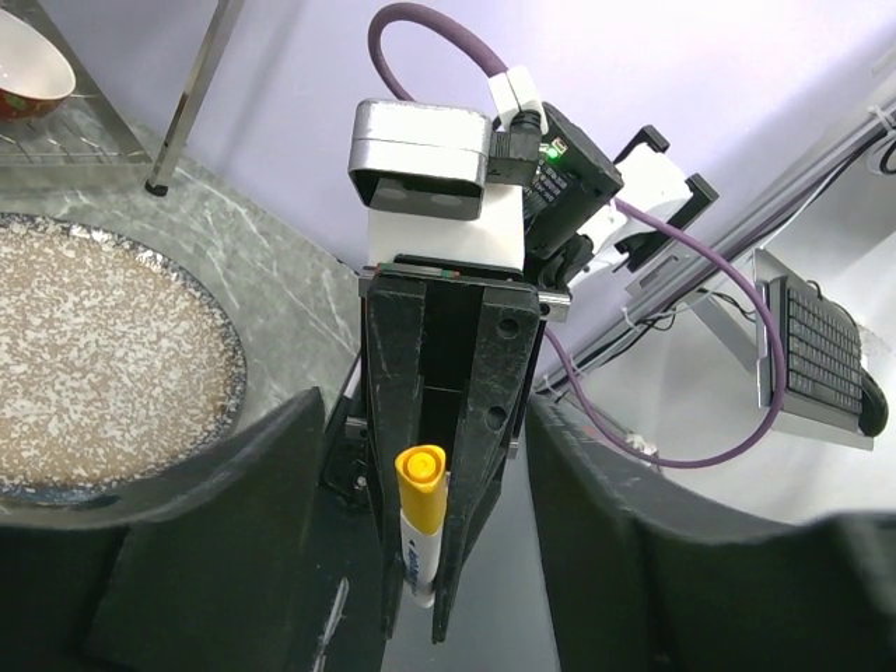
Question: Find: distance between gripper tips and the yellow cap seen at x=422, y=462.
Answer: 21 millimetres away.

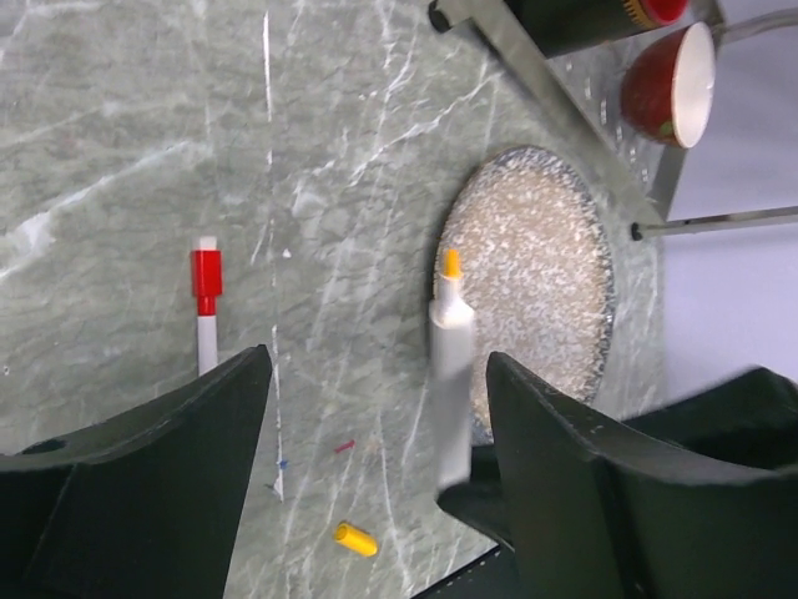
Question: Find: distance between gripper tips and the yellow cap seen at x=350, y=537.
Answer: 214 millimetres away.

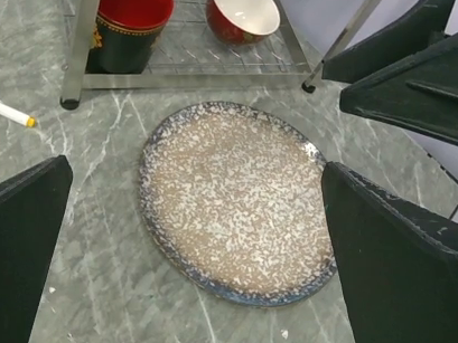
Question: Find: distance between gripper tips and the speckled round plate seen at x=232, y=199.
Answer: 393 millimetres away.

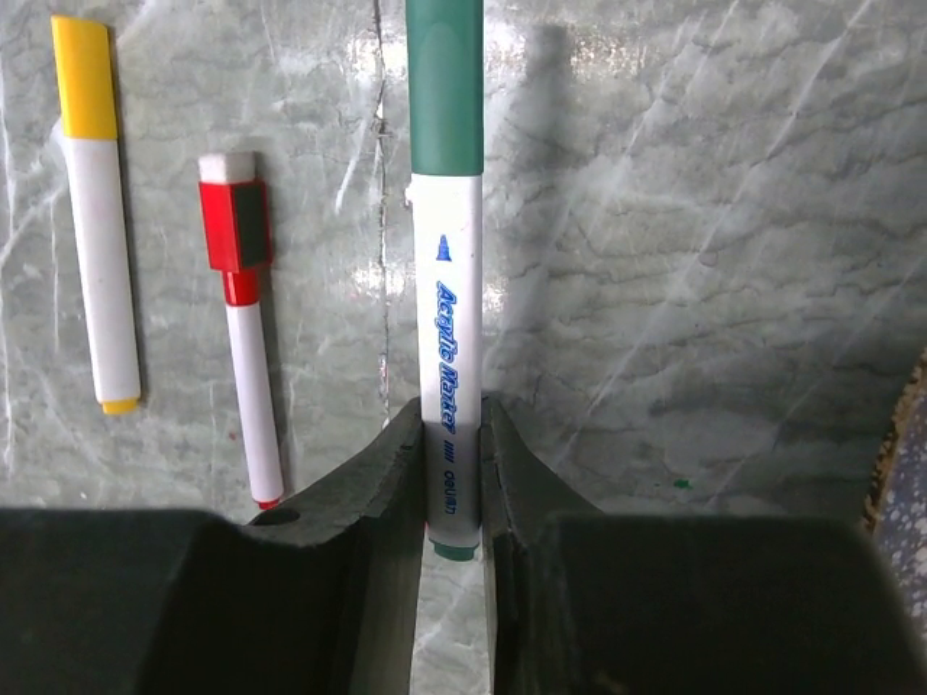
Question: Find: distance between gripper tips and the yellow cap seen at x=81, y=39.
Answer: 142 millimetres away.

